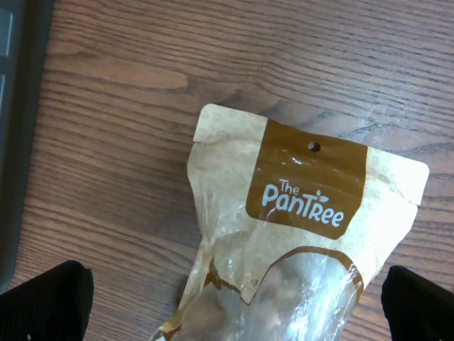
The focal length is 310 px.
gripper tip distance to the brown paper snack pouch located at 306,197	10.1cm
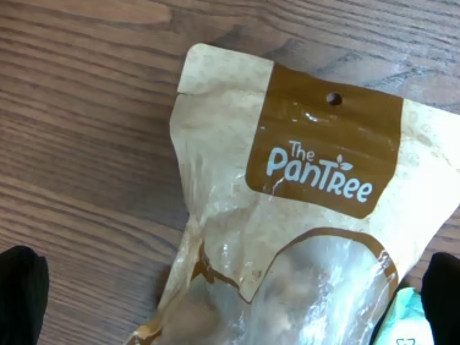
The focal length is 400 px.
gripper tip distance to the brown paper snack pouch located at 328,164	10.2cm
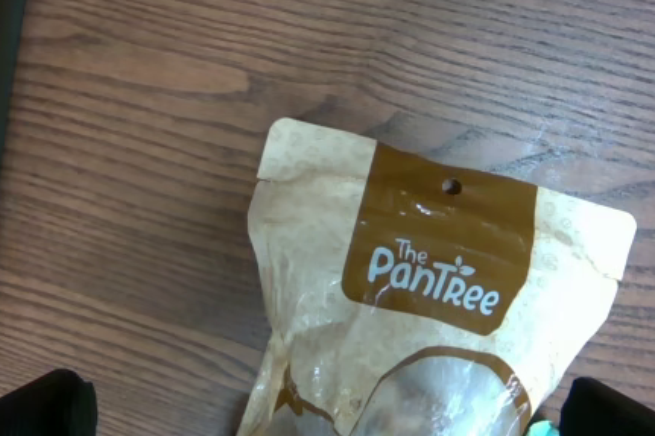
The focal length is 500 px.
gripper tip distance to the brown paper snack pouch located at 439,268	10.1cm
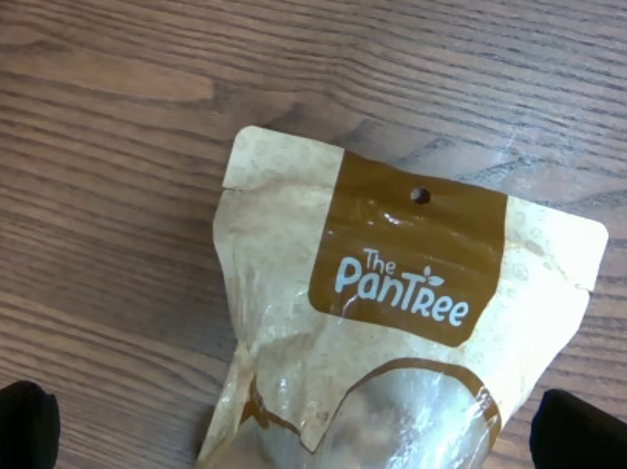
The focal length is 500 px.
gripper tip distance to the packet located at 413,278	10.2cm
